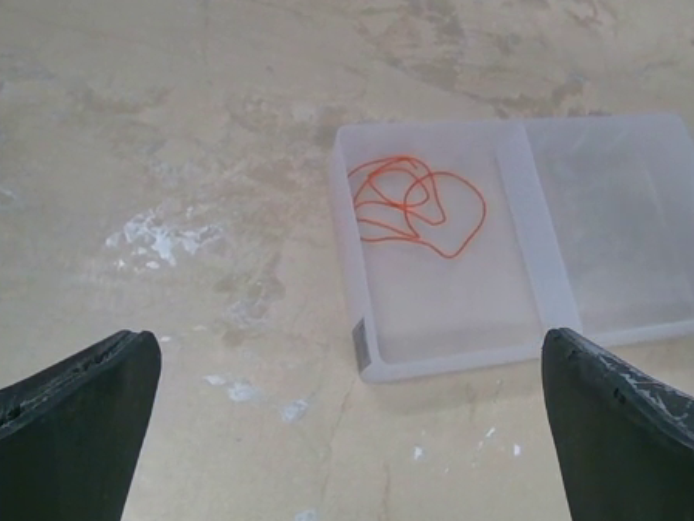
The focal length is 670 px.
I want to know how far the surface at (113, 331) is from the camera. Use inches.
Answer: 17.4
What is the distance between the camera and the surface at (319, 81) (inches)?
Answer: 21.2
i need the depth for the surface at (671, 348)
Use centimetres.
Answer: 51.1
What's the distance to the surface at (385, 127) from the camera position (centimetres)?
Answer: 48.8
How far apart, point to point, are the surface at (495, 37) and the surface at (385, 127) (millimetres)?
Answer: 181
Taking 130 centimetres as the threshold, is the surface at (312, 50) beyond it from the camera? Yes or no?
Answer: no
